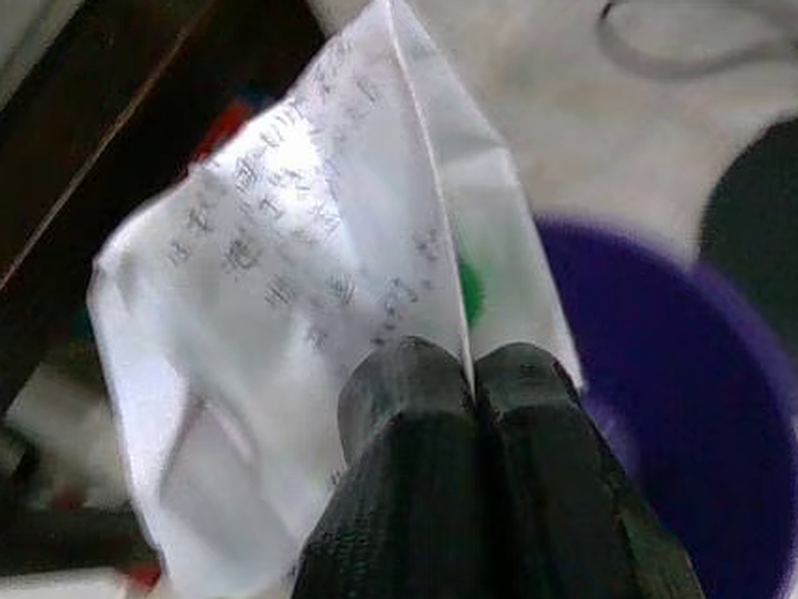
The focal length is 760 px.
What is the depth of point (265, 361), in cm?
13.2
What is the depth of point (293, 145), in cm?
13.1
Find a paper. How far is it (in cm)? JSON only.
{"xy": [322, 241], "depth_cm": 13.0}
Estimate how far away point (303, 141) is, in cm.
13.1
